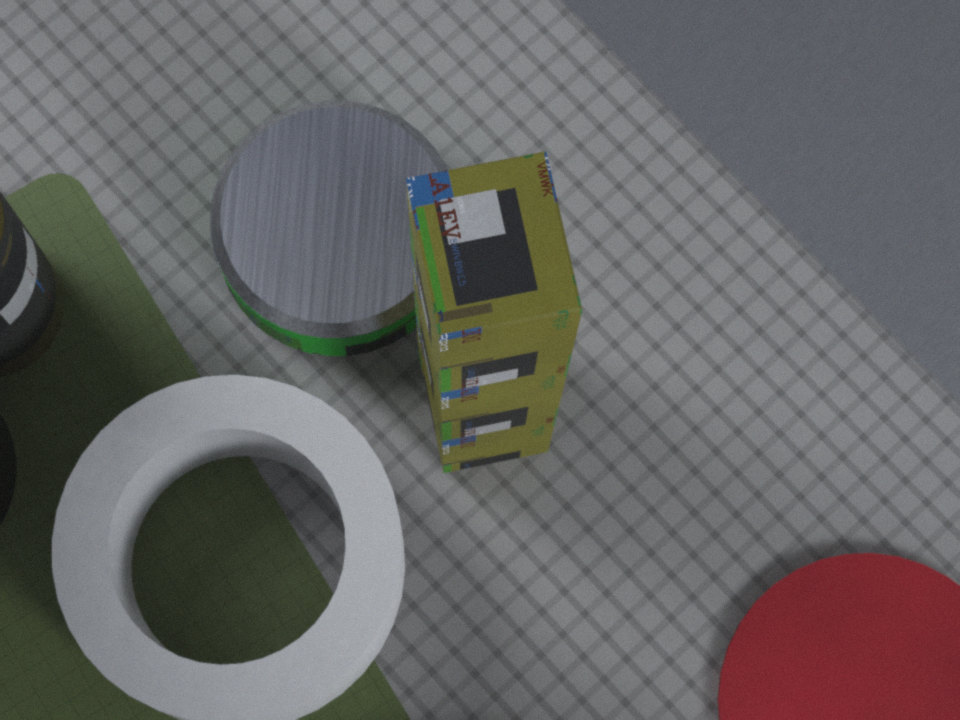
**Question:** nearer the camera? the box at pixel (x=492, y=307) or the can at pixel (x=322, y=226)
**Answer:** The box

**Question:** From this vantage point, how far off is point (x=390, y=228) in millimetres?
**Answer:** 677 mm

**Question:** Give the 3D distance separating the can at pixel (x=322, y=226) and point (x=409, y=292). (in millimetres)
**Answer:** 38 mm

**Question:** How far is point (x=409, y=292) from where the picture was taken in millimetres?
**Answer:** 672 mm

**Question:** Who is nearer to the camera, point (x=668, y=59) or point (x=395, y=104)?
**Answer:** Point (x=395, y=104)

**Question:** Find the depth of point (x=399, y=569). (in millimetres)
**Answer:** 640 mm

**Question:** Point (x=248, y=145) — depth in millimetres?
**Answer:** 683 mm

